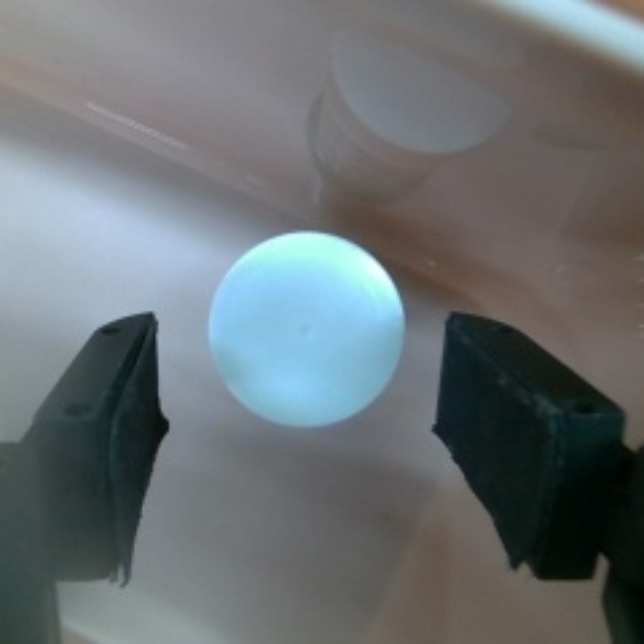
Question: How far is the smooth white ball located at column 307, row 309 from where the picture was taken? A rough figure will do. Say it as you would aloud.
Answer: twelve centimetres

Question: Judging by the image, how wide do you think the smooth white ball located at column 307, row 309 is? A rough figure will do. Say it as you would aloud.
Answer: four centimetres

